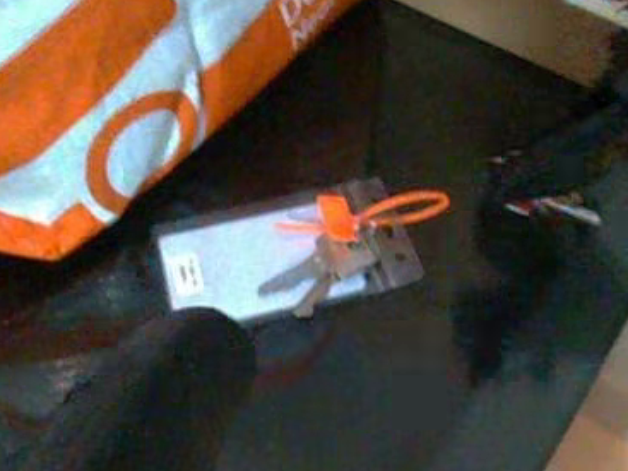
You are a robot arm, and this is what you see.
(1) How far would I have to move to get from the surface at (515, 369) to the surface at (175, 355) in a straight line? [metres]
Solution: 0.235
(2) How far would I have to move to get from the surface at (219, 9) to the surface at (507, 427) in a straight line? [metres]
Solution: 0.214
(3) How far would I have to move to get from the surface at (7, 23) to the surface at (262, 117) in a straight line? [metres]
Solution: 0.152
